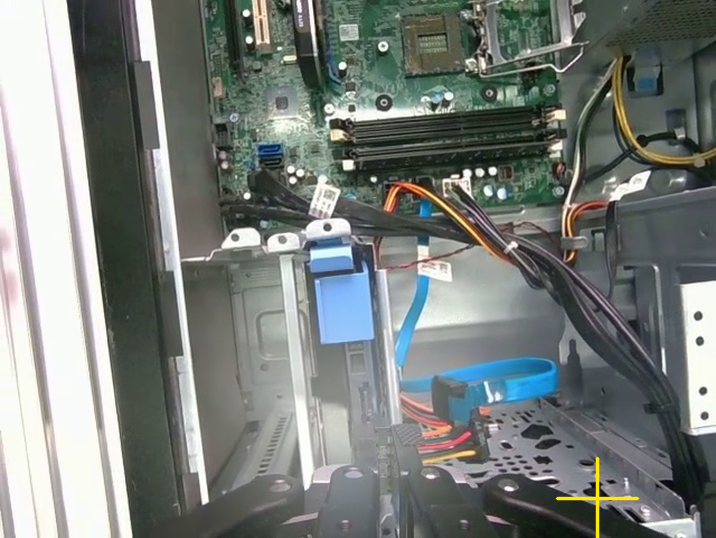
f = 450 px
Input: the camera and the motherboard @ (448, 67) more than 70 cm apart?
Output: no
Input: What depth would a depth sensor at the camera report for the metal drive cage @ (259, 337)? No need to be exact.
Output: around 33 cm
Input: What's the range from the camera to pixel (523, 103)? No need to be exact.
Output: around 32 cm
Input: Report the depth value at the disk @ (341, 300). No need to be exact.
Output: around 17 cm
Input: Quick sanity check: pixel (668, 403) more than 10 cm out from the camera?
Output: yes
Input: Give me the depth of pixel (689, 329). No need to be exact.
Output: around 17 cm
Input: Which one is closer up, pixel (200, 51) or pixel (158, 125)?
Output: pixel (158, 125)
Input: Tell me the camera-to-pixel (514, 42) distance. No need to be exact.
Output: around 31 cm
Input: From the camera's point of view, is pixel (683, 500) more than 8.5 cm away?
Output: yes
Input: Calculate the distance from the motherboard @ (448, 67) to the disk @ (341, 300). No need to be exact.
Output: around 22 cm
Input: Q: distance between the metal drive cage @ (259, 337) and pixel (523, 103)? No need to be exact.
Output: around 26 cm
